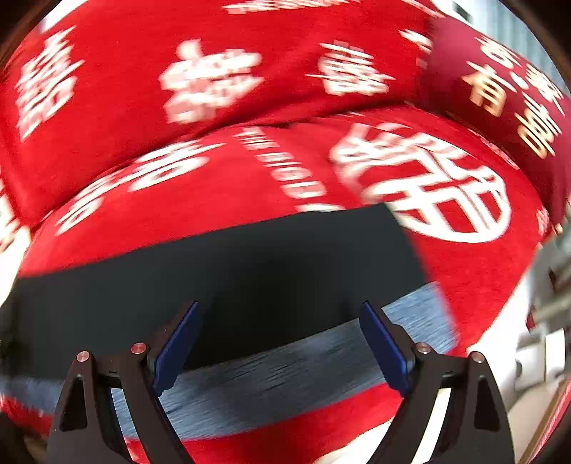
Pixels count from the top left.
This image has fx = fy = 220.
Determine whether point column 211, row 144 is positioned at a distance of less than 17 cm from the camera. True or false? Answer: False
Who's farther from the camera here, point column 292, row 117 or point column 220, row 396? Answer: Point column 292, row 117
Farther one, point column 417, row 198 or point column 185, row 336? Answer: Point column 417, row 198
So how far away from us is point column 358, row 202 in this picture? Answer: Approx. 22.2 cm
Checking: how far is point column 205, row 82 from my camera right now? Answer: Approx. 31.4 cm
How far is point column 220, row 396 located from point column 358, row 202? Answer: Approx. 21.6 cm
